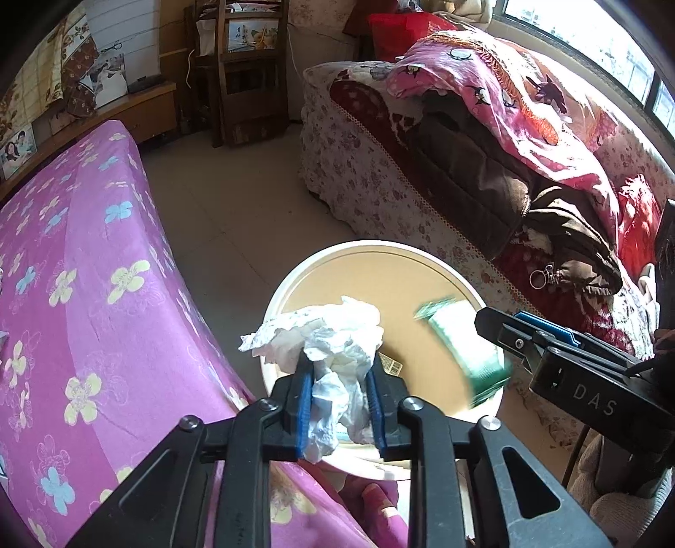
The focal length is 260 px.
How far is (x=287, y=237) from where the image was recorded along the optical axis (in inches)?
30.96

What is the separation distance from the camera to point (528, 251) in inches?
14.29

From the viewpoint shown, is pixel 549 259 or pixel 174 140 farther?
pixel 174 140

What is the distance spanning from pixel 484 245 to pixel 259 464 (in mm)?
470

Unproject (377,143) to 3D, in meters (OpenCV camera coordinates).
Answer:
(0.089, -0.323, 0.501)

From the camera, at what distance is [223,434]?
0.218 feet

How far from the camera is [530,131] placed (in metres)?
0.343

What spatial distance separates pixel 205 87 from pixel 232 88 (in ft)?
0.770

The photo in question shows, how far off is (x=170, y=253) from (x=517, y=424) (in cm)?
93.7

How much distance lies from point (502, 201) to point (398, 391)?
1.363 ft

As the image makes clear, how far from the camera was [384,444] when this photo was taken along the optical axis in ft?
0.214

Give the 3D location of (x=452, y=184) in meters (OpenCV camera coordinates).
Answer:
(0.201, -0.183, 0.391)

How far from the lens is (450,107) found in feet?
1.093

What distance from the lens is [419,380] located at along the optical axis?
414 mm

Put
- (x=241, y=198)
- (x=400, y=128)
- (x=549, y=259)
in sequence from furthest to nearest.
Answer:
(x=241, y=198)
(x=400, y=128)
(x=549, y=259)

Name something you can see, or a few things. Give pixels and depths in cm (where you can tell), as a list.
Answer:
- round white bin [295, 278]: 26.4 cm
- purple flowered cloth [84, 274]
- crumpled white tissue [333, 337]: 10.8 cm

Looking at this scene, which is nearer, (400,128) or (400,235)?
(400,128)

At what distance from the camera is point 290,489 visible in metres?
0.100
